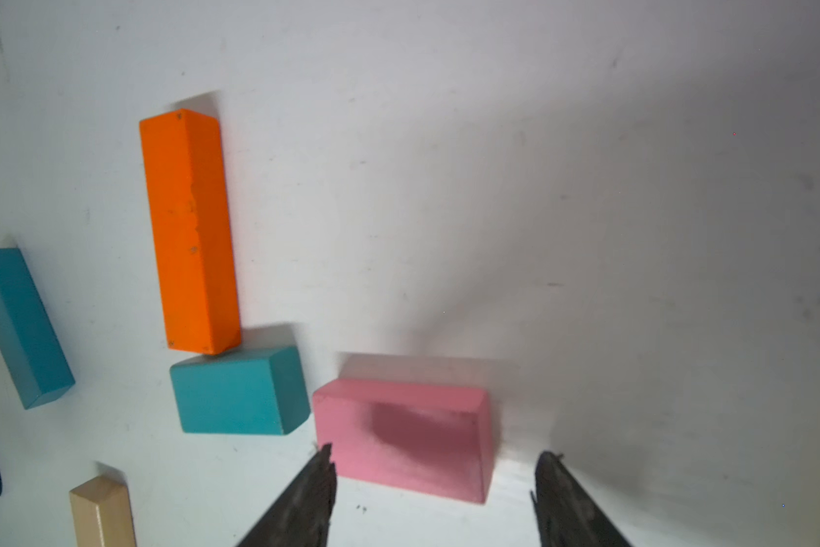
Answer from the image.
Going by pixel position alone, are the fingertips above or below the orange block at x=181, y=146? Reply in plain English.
In the 2D image, the fingertips are below the orange block at x=181, y=146.
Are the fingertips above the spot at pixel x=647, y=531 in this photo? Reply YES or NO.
YES.
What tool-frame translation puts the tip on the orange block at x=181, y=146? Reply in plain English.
The displacement from the fingertips to the orange block at x=181, y=146 in the end-effector frame is 3.7 in left, 3.0 in up and 2.5 in forward.
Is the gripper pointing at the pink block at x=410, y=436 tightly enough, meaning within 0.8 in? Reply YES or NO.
YES
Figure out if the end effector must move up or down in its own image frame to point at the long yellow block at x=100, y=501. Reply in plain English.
From the wrist cam's viewpoint, getting the tool on the long yellow block at x=100, y=501 means going down.
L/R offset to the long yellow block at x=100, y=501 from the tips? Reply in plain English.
The side-to-side move that centers the gripper on the long yellow block at x=100, y=501 is 7.2 in left.
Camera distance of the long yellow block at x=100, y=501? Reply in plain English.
The long yellow block at x=100, y=501 lies at roughly 7.1 in from the camera.
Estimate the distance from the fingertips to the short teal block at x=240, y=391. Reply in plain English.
Distance from the fingertips to the short teal block at x=240, y=391: 3.2 in.
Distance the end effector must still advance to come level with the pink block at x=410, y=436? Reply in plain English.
Along the gripper's pointing direction, the pink block at x=410, y=436 lies ahead of the fingertips by 0.4 in.
